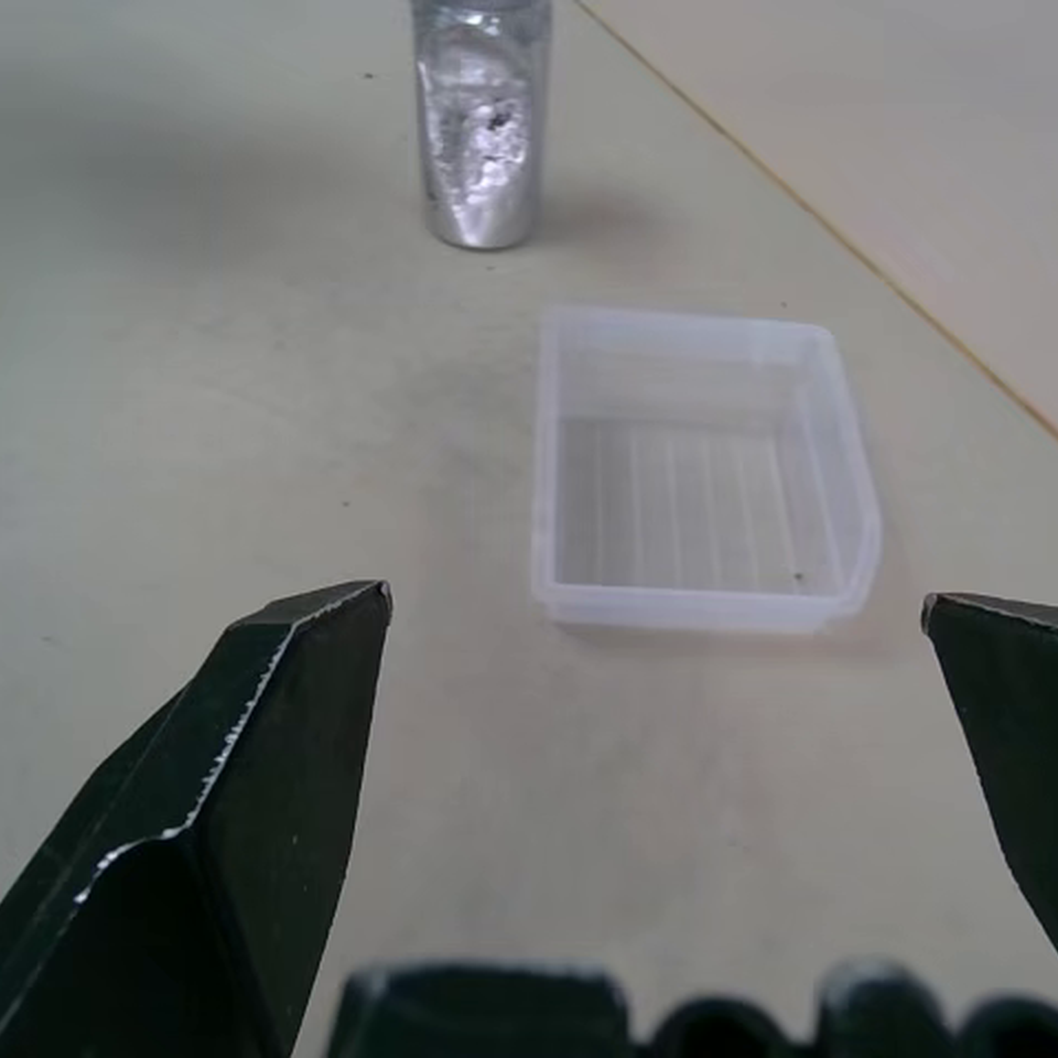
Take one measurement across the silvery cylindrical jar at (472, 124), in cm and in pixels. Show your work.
Actual span: about 4.8 cm
Opposite edges: (419, 124), (543, 124)
Span in pixels = 543 - 419 = 124 px
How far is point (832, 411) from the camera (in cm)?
30.2
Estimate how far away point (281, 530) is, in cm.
27.2
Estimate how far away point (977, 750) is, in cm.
9.3
